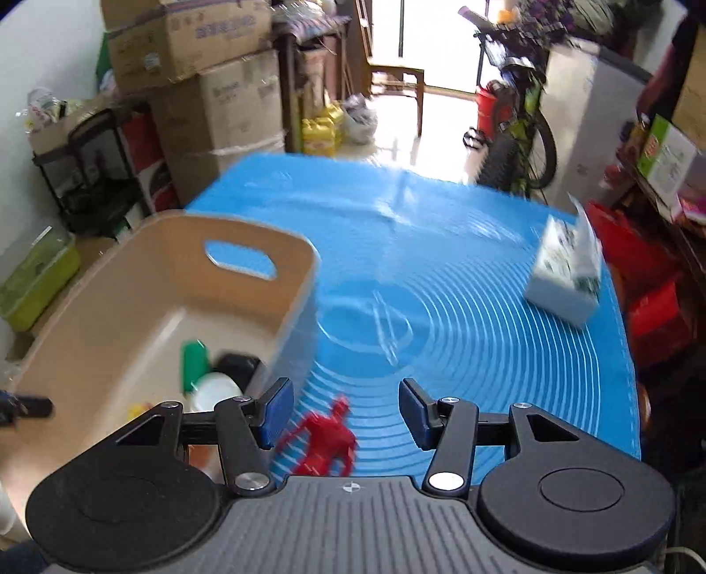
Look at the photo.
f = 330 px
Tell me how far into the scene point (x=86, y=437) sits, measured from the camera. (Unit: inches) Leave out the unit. 8.9
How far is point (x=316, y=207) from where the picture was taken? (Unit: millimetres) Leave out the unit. 476
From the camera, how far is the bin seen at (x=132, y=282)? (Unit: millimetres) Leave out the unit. 275
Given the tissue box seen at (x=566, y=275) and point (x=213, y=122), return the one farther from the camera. point (x=213, y=122)
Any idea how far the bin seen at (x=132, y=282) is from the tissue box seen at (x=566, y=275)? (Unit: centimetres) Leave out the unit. 46.3
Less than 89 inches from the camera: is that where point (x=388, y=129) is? Yep
